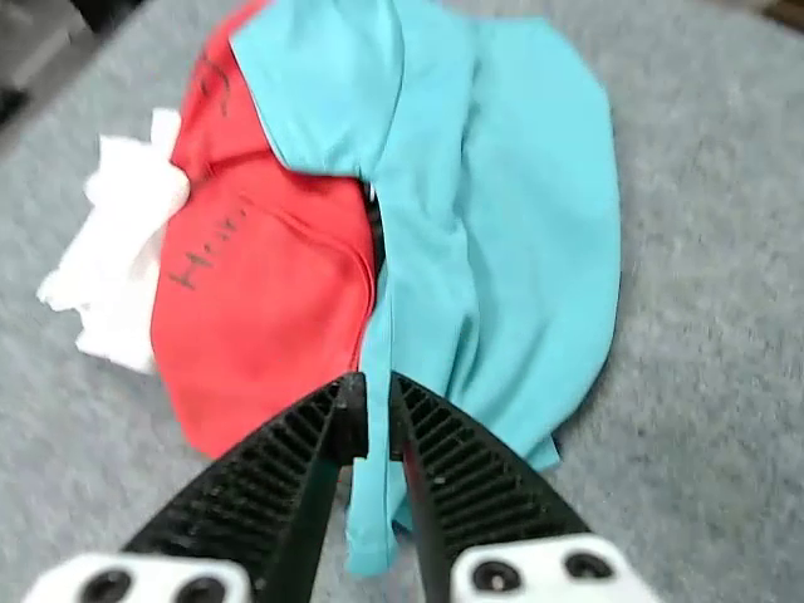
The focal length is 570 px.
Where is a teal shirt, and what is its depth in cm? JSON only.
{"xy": [503, 215], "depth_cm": 29.3}
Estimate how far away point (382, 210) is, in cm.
27.2
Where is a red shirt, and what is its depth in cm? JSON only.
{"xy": [264, 289], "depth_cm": 28.5}
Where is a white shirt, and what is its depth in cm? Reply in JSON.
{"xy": [119, 251], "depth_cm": 31.3}
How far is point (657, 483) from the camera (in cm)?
27.9
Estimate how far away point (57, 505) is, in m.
0.32
